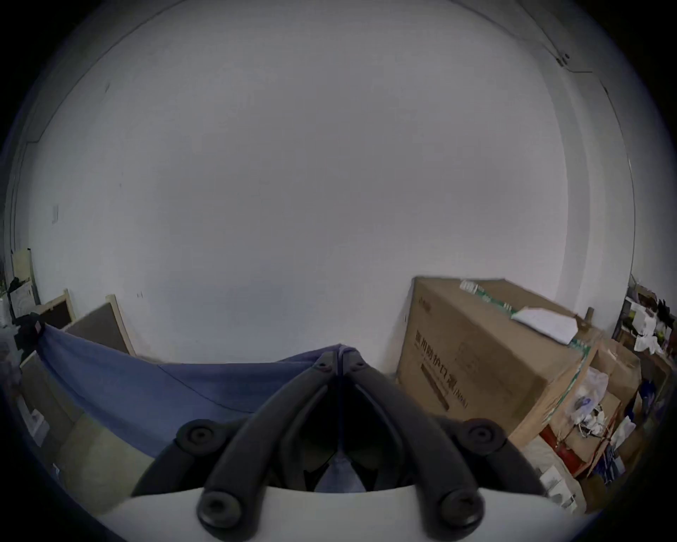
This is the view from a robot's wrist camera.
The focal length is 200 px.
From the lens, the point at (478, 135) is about 585 mm away.
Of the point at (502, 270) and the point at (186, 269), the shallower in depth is the point at (186, 269).
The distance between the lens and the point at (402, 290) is 759 mm.
